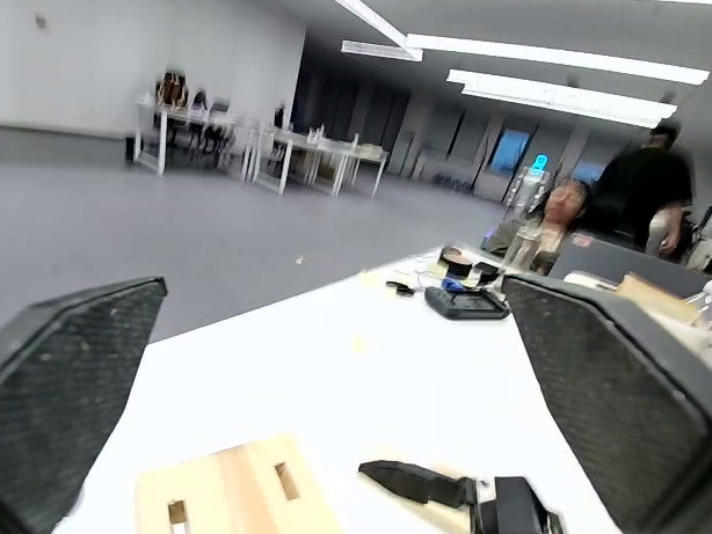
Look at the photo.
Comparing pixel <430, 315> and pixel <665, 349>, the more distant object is pixel <430, 315>.
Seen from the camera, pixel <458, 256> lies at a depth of 102.9 cm.
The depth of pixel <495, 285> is 97.0 cm.
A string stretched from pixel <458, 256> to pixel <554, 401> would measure 99.1 cm.
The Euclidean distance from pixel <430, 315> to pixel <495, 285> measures 31.1 cm.
